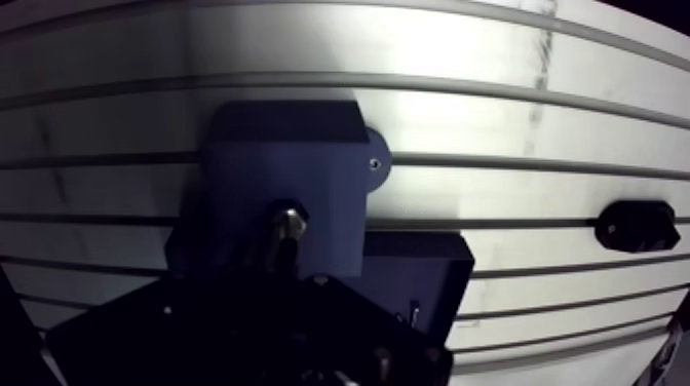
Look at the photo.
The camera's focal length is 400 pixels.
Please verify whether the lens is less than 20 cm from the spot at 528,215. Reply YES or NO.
NO
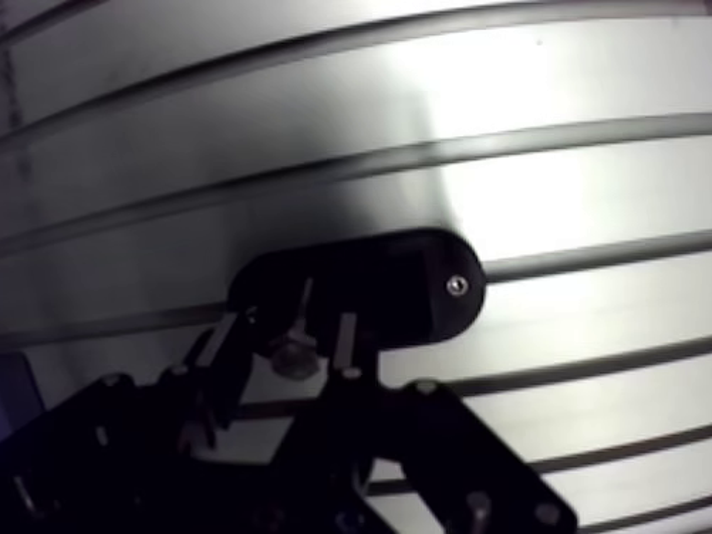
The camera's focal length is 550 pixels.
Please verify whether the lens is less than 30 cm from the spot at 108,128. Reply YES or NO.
YES
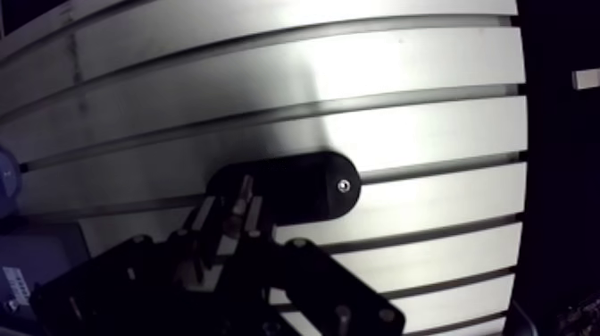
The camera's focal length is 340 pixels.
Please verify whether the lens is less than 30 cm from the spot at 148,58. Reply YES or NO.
YES
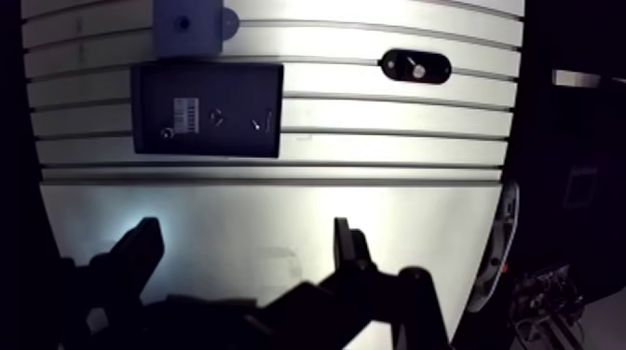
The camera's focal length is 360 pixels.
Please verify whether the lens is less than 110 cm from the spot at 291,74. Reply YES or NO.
YES
